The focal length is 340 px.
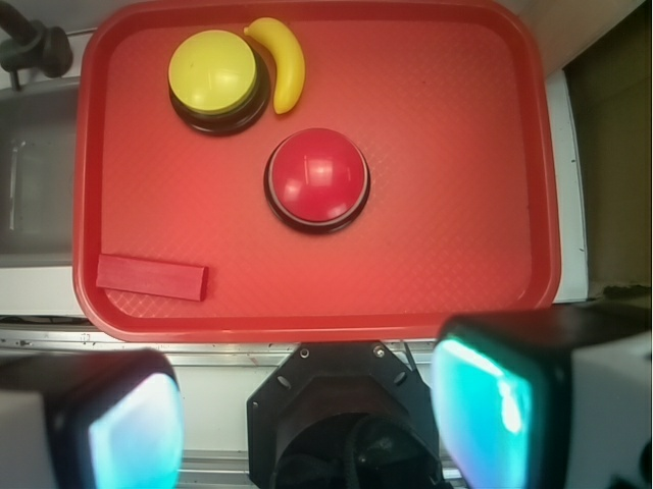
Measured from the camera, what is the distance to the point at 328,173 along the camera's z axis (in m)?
0.255

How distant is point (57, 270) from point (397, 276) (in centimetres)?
30.4

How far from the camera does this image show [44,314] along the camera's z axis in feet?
0.950

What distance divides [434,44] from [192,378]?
37.4 centimetres

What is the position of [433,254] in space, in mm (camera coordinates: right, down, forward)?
(105, 4, 287)

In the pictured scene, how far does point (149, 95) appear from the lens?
294mm

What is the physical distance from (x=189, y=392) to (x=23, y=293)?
0.587 feet

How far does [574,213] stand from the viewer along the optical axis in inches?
12.10

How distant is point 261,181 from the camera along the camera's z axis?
29.0cm

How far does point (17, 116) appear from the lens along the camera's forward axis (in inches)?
11.92

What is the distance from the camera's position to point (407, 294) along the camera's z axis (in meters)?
0.285

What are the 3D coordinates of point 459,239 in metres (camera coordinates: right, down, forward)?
(0.129, -0.008, 0.288)

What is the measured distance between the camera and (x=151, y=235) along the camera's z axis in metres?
0.287

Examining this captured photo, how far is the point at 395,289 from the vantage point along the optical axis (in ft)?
0.937

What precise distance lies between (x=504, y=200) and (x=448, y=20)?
17.6 cm

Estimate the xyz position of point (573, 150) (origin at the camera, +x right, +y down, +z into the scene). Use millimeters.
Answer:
(259, -98, 311)

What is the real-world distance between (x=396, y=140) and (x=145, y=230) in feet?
0.762

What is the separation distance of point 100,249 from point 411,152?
285 mm
